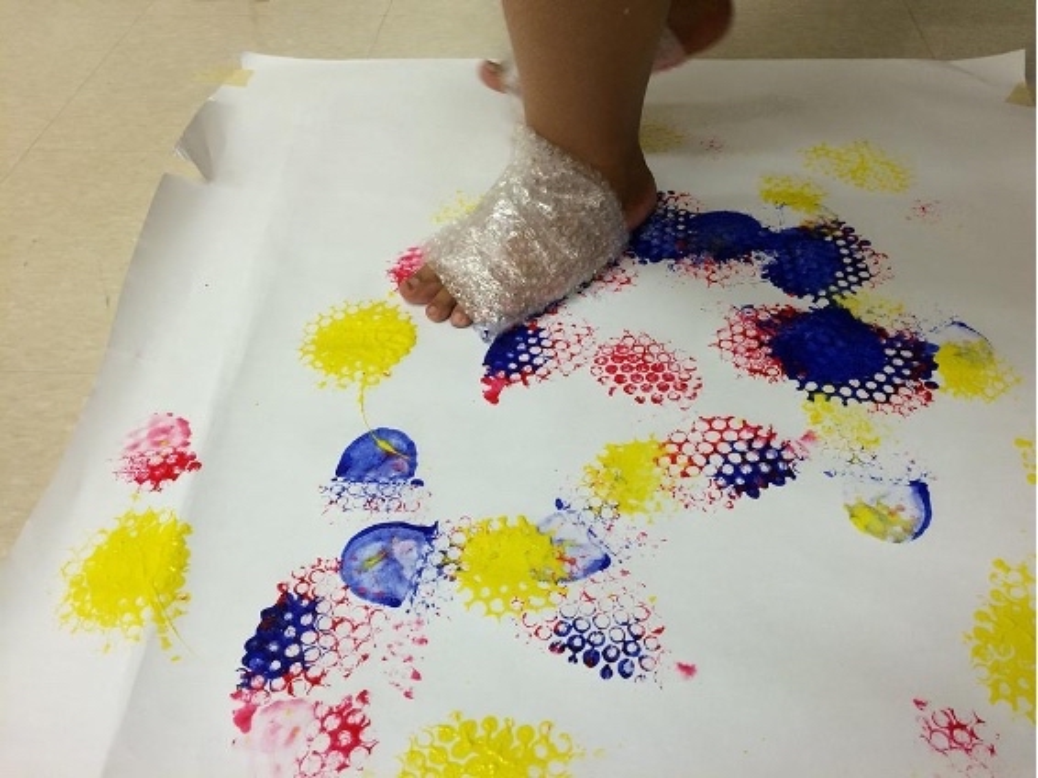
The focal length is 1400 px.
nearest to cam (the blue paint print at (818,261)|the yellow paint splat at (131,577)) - The yellow paint splat.
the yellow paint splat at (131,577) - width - 6.9 cm.
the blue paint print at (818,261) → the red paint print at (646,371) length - 15.0 cm.
